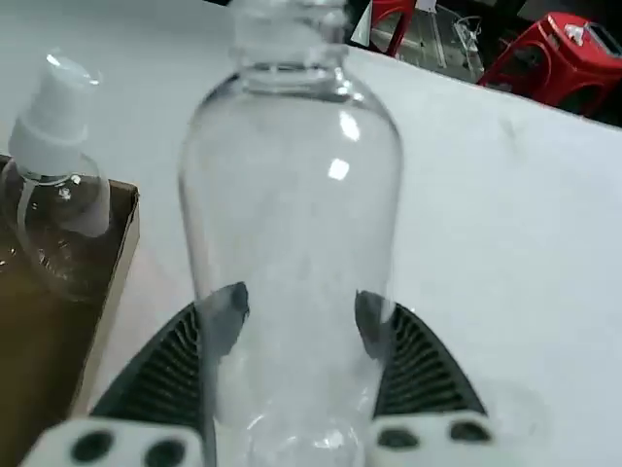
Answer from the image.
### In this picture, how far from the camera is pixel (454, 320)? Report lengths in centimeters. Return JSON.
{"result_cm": 30.3}

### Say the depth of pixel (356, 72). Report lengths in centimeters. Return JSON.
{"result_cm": 39.2}

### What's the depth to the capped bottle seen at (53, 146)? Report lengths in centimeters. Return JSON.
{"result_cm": 15.9}

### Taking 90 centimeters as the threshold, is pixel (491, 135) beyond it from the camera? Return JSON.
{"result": false}

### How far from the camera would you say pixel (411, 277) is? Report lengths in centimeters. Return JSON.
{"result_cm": 31.0}

